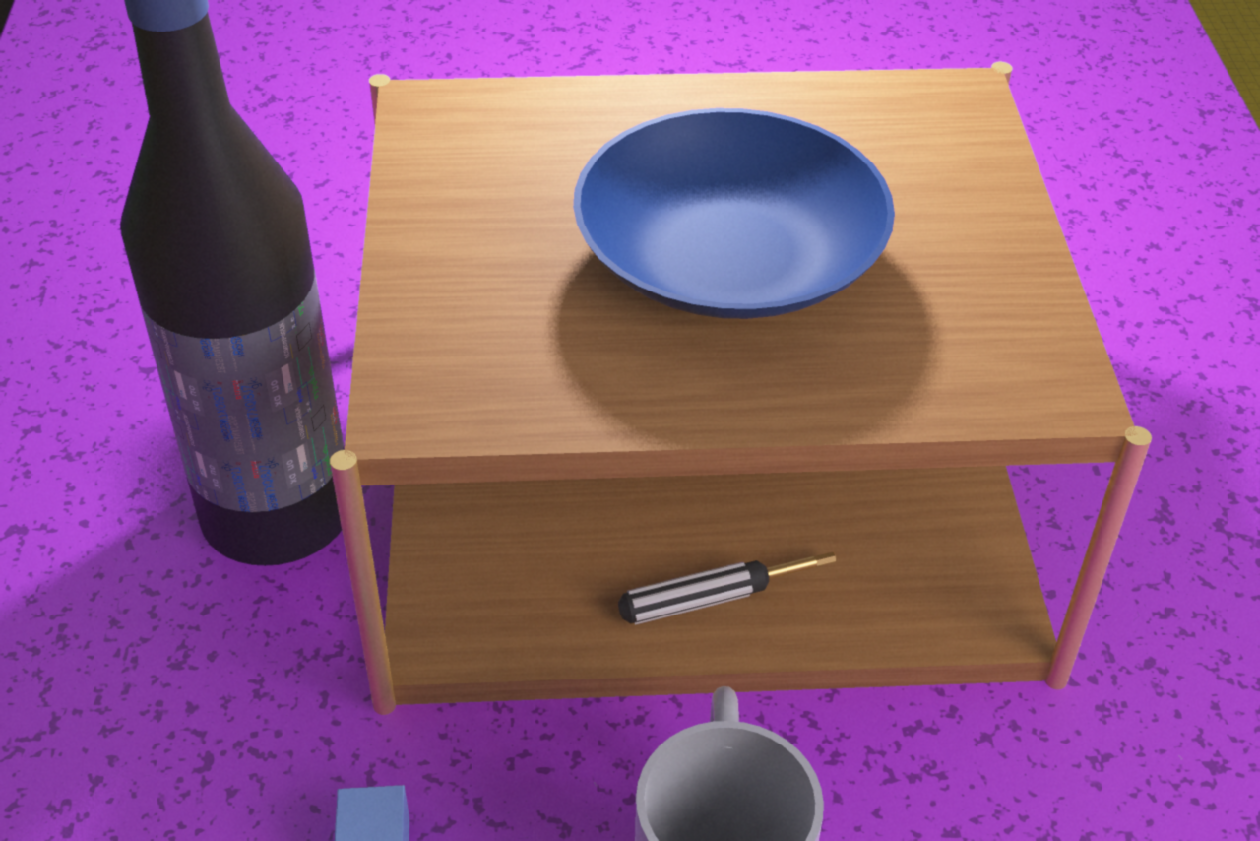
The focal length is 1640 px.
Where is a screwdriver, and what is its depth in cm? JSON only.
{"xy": [707, 588], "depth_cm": 75.4}
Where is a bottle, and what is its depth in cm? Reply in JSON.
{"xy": [229, 302], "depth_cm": 67.7}
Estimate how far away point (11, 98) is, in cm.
106.5
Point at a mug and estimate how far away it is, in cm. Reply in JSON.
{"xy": [727, 784], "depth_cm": 65.7}
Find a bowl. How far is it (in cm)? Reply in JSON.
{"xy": [733, 212], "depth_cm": 72.6}
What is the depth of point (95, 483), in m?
0.833
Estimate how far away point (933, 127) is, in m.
0.779
